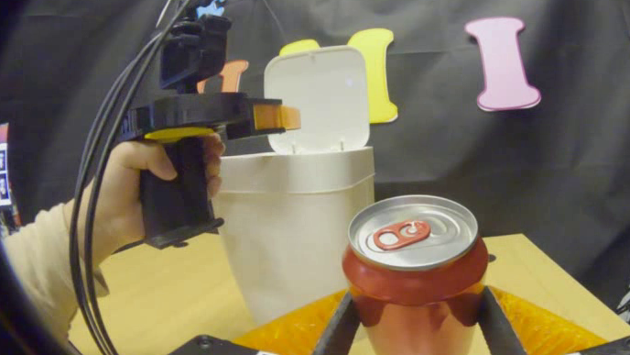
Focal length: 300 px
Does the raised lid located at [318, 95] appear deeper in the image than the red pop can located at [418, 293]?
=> Yep.
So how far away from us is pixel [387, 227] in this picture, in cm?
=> 12 cm.
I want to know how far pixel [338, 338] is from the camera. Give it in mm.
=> 106 mm.
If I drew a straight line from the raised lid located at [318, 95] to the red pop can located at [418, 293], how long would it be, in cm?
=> 45 cm.
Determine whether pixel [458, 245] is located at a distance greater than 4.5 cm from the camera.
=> Yep.
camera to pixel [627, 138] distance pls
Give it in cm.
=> 41 cm.
